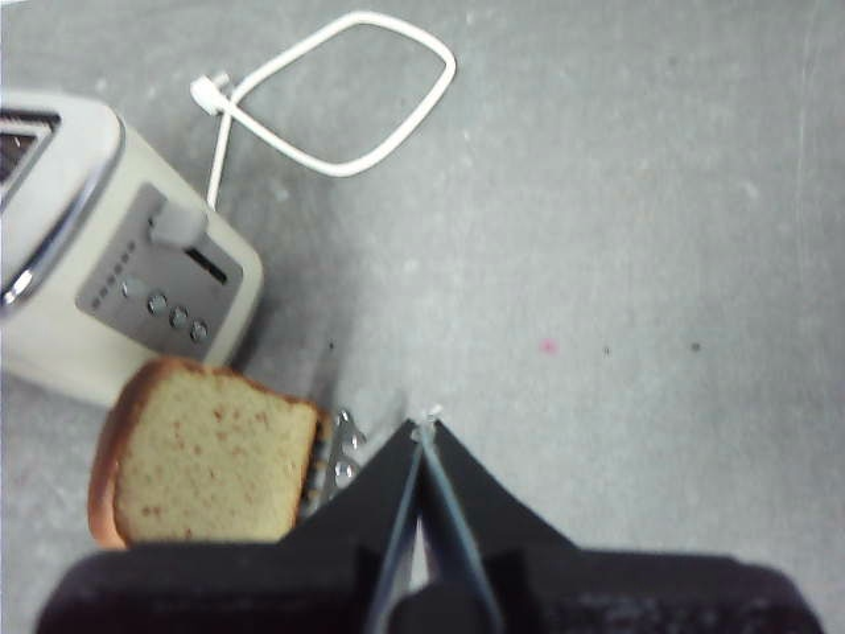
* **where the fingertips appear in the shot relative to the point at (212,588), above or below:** Above
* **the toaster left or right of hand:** Left
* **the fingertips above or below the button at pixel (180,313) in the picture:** Below
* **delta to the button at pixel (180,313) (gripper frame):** 15.8 cm left; 6.2 cm down; 23.4 cm forward
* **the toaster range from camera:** 33.2 cm
